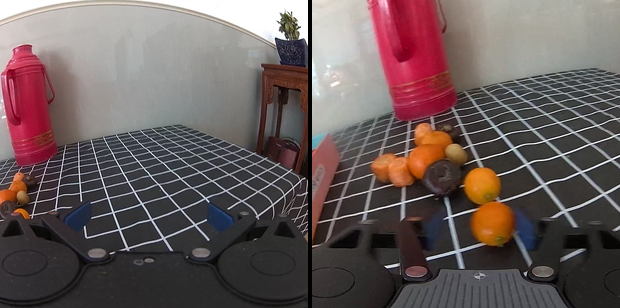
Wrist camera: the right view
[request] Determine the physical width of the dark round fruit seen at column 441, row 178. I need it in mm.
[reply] 36 millimeters
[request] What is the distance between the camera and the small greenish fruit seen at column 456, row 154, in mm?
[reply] 237 millimeters
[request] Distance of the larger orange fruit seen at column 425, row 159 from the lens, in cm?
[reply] 21.7 centimeters
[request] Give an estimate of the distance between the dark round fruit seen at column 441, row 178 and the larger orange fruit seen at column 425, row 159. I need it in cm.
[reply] 3.2 centimeters
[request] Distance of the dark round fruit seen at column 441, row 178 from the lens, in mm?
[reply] 199 millimeters
